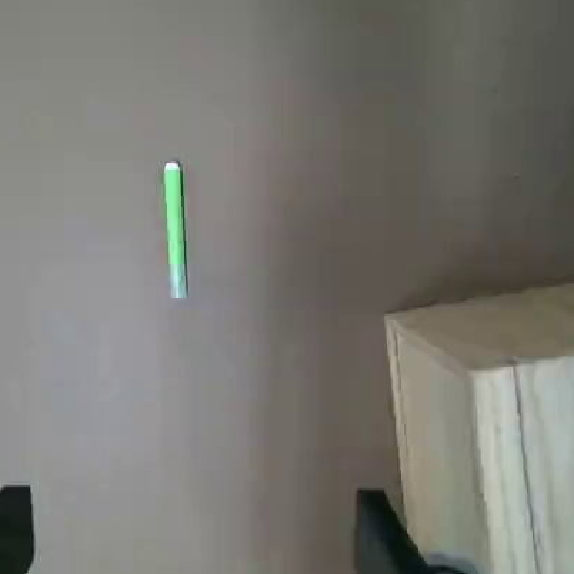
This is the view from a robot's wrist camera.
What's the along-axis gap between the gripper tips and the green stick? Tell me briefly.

413 millimeters from the fingertips.

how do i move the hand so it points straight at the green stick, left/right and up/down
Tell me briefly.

Translate 51 millimeters left and 86 millimeters up.

